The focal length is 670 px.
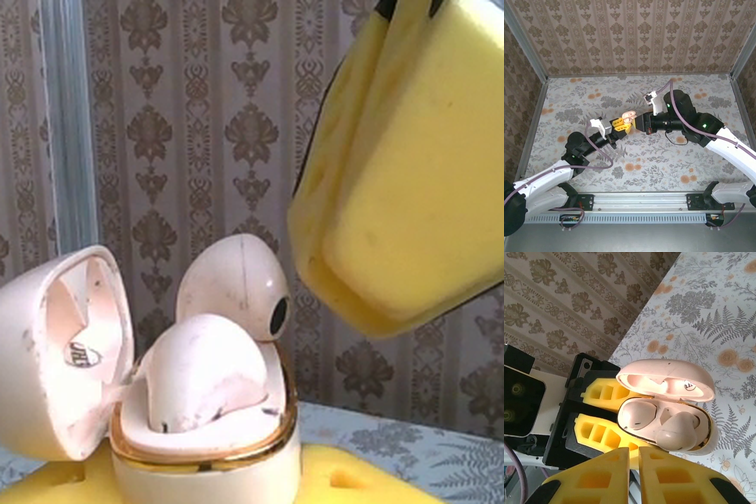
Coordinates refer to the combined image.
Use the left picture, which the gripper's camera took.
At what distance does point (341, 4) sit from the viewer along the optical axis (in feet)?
2.332

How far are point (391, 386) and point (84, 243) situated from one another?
0.440 meters

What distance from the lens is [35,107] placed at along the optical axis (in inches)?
33.07

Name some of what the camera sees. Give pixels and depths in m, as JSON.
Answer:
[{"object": "metal post", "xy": [62, 35], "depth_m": 0.835}]

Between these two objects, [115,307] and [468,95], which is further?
[115,307]

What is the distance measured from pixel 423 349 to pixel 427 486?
0.609 feet

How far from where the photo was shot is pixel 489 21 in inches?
3.16

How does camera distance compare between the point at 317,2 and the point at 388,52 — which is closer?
the point at 388,52

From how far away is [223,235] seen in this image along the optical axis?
838mm

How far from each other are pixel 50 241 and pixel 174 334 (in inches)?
33.78

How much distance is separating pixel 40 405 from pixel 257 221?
744mm

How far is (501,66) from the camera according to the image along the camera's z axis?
0.263 ft

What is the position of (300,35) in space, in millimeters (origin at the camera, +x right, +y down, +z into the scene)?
(52, -237, 736)

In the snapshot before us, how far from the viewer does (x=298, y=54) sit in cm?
74.2

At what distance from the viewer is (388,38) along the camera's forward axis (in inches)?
4.21

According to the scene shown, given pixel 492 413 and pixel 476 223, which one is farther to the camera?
pixel 492 413

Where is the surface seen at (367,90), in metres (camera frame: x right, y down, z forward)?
(0.019, -0.027, 0.111)

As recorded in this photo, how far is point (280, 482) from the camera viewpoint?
0.072 meters
